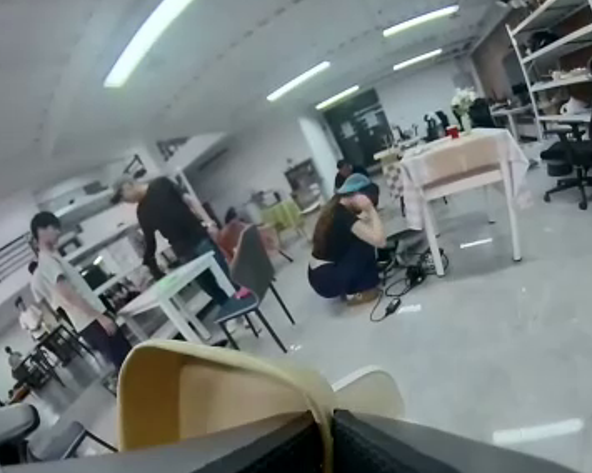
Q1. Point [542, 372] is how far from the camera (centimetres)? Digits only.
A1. 56.5

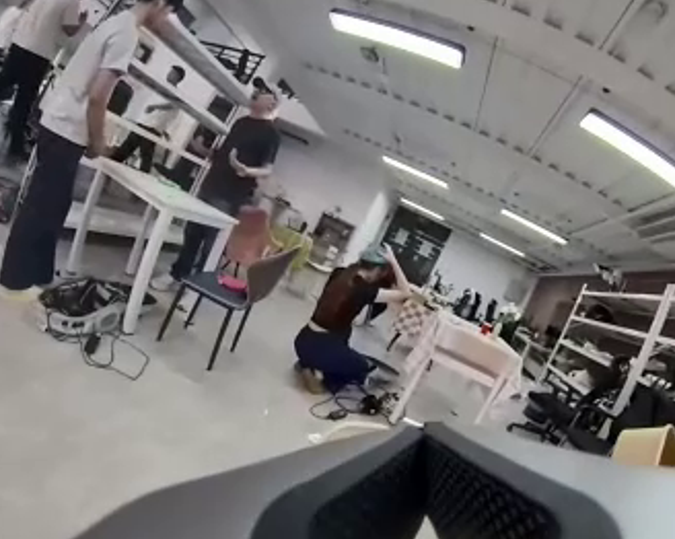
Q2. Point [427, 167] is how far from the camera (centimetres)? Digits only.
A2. 457.5

